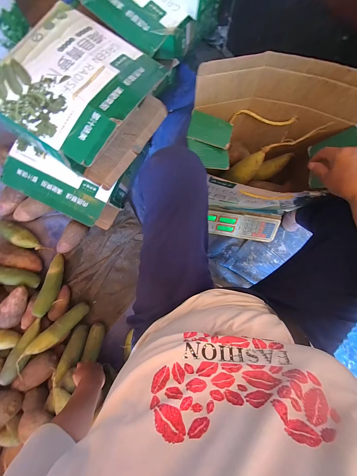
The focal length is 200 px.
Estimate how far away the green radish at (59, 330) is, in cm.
67.7
